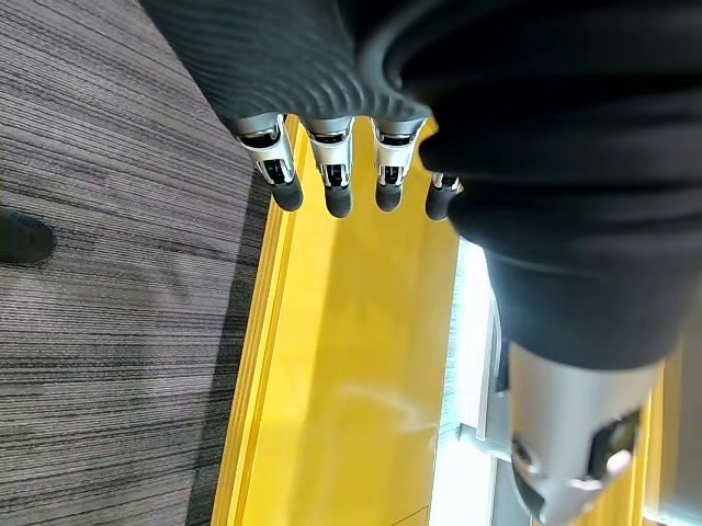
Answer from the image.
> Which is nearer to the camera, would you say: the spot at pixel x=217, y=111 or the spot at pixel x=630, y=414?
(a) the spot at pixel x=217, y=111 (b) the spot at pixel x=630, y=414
b
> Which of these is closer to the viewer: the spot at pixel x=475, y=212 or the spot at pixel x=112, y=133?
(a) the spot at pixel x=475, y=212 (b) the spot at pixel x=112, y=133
a
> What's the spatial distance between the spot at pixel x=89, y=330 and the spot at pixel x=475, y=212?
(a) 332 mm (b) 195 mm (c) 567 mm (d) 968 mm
c
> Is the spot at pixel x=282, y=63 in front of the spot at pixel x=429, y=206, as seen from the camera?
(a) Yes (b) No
a
